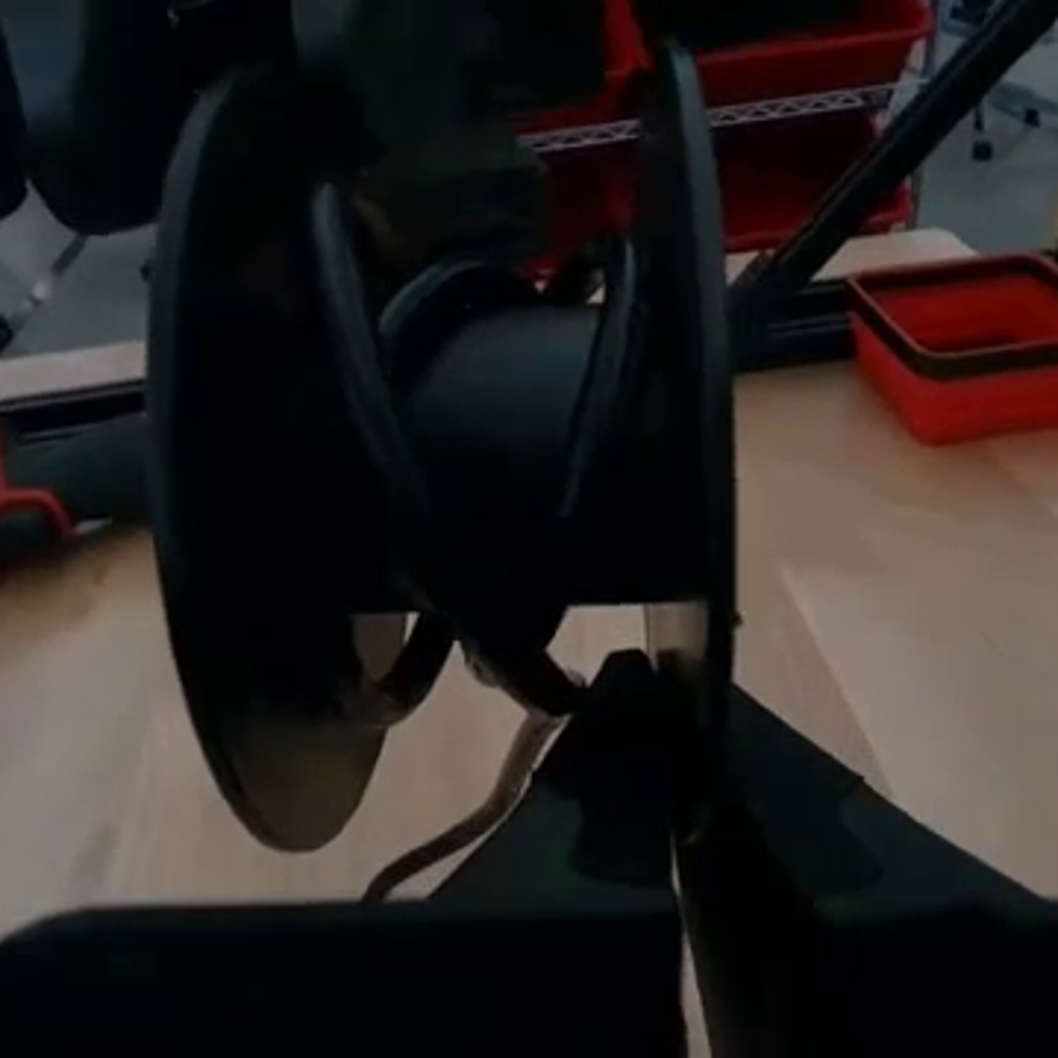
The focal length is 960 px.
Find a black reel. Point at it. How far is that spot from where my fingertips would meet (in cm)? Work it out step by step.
Where the fingertips would meet: pixel (673, 704), depth: about 11.0 cm
Black reel: pixel (445, 471), depth: about 10.1 cm
Forward = object depth - fingertip depth = 10.1 - 11.0 = -0.9 cm
Right of the fingertips: about -2.5 cm
Down from the fingertips: about -2.6 cm
Total distance = sqrt(forward^2 + right^2 + down^2) = sqrt((-0.9)^2 + (-2.5)^2 + (-2.6)^2) = 3.7 cm
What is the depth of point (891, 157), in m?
0.498
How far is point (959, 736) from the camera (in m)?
0.325
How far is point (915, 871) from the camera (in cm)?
6.1
